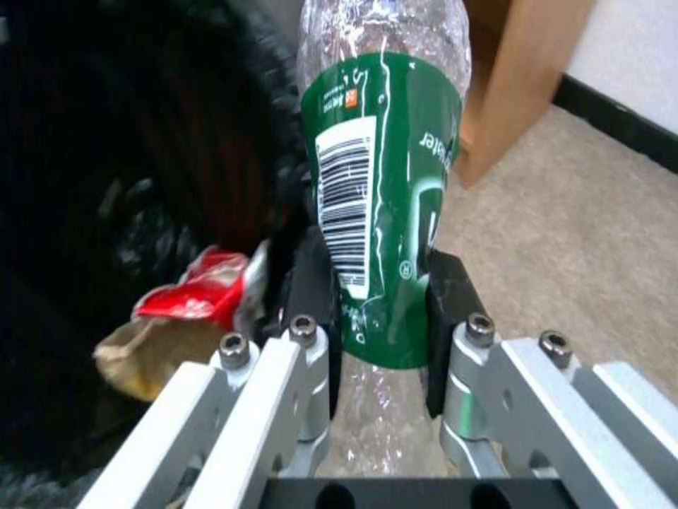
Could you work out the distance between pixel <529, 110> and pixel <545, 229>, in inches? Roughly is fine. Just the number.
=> 7
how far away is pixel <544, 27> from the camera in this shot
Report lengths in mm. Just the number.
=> 526
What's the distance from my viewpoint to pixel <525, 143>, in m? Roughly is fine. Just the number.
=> 0.70
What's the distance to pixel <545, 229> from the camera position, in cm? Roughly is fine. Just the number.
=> 59
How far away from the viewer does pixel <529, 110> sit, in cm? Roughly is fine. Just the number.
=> 66
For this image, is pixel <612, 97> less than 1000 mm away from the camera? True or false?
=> true
